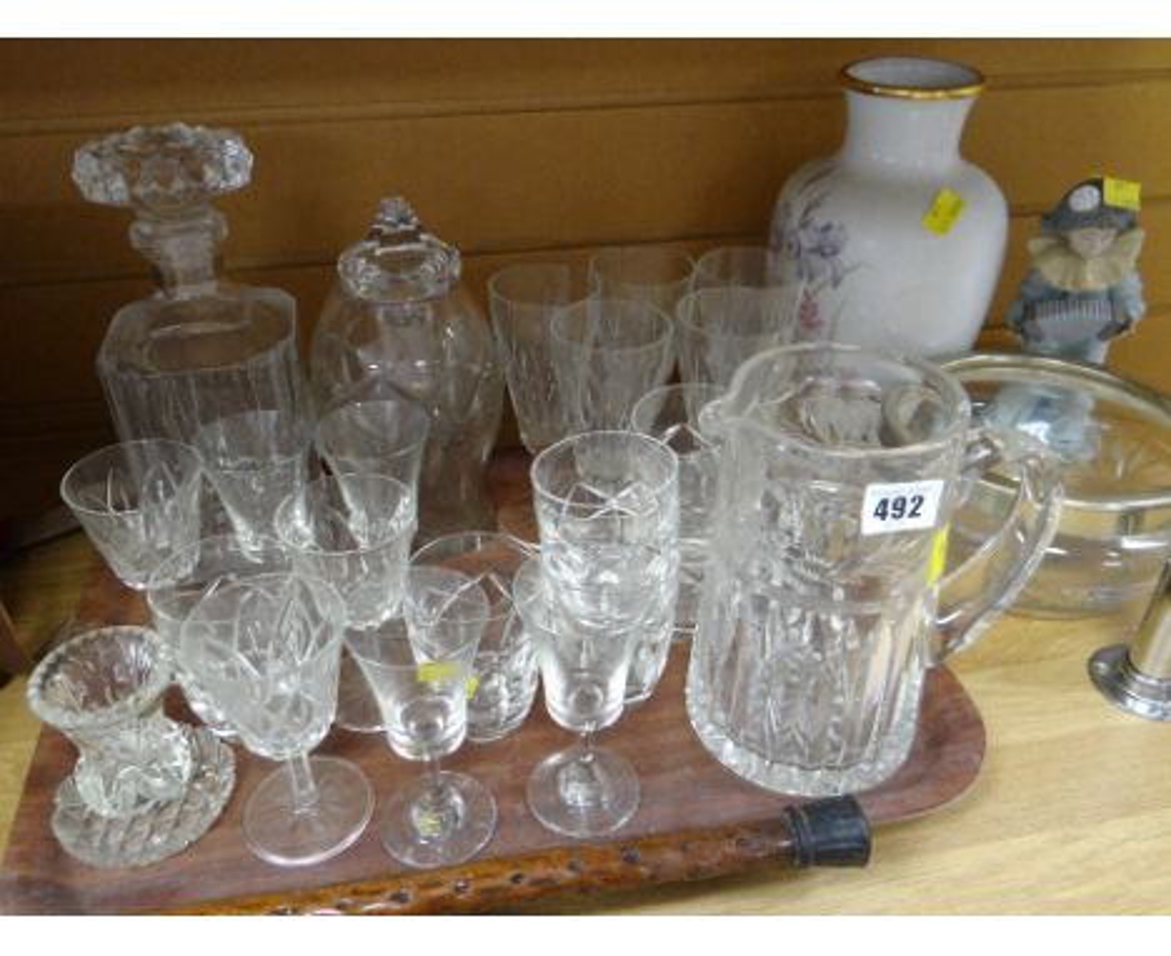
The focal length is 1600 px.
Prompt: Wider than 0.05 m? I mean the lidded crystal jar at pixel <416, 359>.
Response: Yes

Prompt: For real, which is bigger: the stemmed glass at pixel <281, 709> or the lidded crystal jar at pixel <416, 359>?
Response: lidded crystal jar

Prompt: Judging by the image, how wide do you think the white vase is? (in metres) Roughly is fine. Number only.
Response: 0.14

